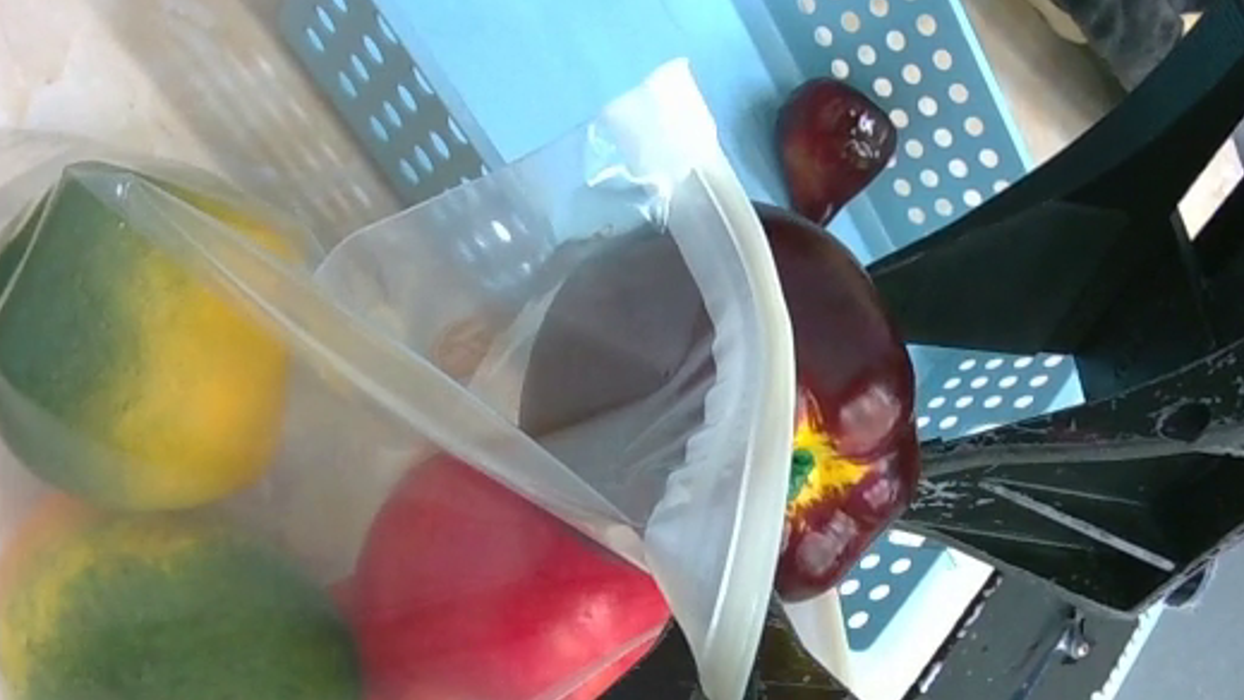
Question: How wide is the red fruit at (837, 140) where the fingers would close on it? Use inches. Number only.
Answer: 1.8

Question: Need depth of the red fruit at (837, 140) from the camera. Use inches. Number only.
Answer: 14.9

